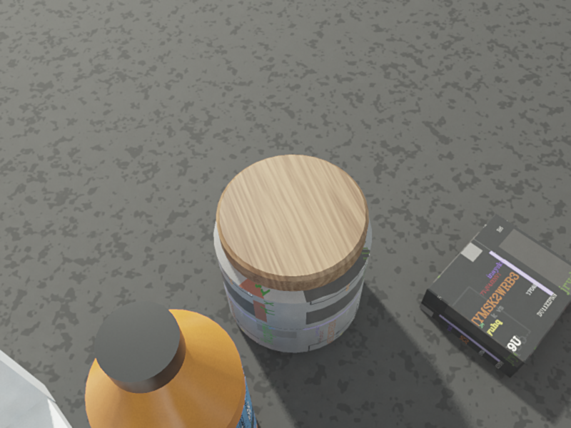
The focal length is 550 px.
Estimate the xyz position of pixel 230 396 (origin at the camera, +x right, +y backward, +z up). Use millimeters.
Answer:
(-23, -225, -75)

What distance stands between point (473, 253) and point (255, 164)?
155mm

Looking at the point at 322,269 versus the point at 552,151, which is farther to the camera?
the point at 552,151

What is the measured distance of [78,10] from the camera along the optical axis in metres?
0.558

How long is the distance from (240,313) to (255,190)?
78 mm

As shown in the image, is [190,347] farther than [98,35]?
No

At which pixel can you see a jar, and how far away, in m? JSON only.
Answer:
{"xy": [292, 251], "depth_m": 0.282}

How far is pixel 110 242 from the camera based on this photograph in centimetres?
40.3

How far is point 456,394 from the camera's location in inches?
13.25

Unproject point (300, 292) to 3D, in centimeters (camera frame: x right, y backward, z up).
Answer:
(0.8, -28.6, -4.0)

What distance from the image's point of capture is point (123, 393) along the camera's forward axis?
0.670 ft

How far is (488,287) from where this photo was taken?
1.130 feet

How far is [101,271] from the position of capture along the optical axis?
389 mm

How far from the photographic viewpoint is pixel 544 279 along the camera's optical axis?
347 millimetres

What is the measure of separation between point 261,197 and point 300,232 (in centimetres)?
3.1

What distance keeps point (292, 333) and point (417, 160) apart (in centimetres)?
19.2

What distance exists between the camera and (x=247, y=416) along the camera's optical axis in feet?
0.848

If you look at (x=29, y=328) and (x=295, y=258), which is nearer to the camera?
(x=295, y=258)
